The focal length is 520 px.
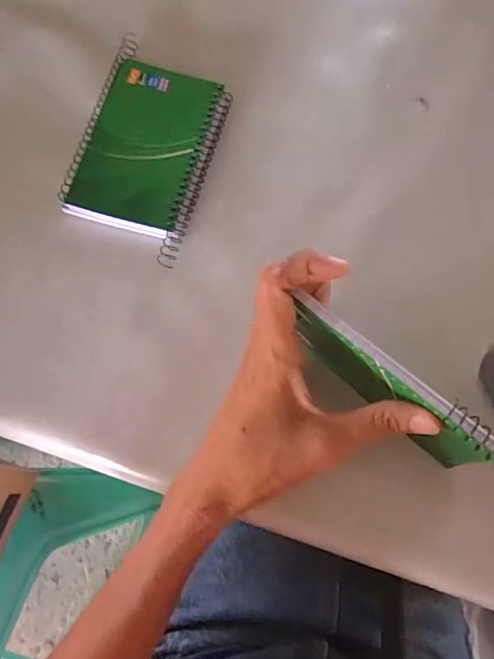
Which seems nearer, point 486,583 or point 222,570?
point 486,583

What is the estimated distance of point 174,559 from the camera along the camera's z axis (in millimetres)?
267

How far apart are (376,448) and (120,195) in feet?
0.788

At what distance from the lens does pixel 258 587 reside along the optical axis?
1.474ft

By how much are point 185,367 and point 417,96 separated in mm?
273

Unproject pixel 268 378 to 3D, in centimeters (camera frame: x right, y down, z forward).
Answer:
(1.1, 2.6, 27.0)

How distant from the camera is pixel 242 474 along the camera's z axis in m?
0.266

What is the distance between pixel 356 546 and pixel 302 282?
0.556 ft

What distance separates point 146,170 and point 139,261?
0.067m

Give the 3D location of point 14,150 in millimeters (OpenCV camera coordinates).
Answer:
(-172, -132, 384)

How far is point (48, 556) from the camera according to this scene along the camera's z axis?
604 mm

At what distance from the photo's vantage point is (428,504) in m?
0.312

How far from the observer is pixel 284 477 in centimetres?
26.2

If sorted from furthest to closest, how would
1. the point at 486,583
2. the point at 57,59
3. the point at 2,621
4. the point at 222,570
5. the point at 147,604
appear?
the point at 2,621 > the point at 222,570 > the point at 57,59 > the point at 486,583 > the point at 147,604

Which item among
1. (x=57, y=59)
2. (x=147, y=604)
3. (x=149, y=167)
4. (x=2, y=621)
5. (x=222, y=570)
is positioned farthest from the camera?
(x=2, y=621)

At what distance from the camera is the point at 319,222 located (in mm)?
363

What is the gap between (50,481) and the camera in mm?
610

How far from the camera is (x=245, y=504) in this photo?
26.5cm

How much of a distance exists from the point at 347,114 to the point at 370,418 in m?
0.240

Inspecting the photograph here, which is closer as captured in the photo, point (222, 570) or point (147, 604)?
point (147, 604)

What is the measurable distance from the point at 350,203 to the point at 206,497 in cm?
22.3

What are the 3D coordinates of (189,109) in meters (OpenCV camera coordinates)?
(-0.042, -0.163, 0.385)

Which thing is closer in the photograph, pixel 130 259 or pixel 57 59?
pixel 130 259
